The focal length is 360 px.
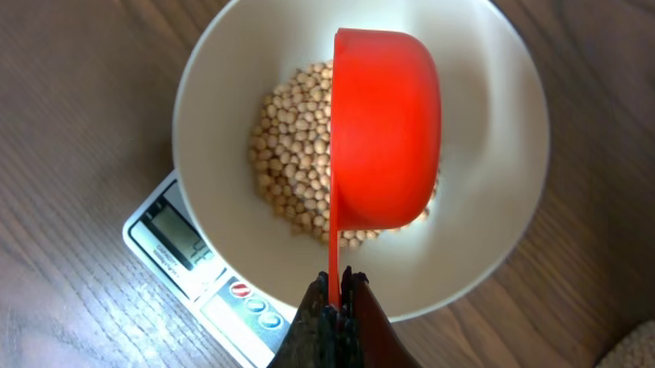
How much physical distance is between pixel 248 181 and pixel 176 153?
59mm

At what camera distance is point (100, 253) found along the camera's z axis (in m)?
0.260

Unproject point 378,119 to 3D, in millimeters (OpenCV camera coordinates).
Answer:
(13, -17, 93)

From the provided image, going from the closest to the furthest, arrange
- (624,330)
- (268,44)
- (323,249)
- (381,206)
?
(381,206)
(268,44)
(323,249)
(624,330)

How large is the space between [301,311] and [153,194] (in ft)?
0.654

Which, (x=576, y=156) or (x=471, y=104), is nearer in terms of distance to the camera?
(x=471, y=104)

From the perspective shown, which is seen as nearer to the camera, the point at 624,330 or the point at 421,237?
the point at 421,237

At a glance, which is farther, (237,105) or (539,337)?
(539,337)

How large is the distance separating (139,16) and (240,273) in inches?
8.80

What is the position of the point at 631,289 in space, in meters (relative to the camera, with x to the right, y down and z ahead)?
(0.222, 0.077, 0.257)

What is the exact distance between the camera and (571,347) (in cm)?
25.6

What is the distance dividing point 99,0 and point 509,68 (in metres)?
0.290

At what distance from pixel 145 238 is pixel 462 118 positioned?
0.724 ft

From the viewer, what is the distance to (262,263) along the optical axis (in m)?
0.173

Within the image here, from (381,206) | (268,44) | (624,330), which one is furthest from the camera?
(624,330)

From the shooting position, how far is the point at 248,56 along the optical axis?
0.601 feet

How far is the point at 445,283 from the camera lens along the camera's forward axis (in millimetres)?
164

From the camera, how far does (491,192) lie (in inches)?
7.08

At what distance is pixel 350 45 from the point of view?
9.9cm

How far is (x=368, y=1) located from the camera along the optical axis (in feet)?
0.592

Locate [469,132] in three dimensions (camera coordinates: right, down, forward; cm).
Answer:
(8.1, -2.9, 20.0)

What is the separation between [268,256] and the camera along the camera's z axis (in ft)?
0.596

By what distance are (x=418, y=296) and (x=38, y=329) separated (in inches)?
10.90
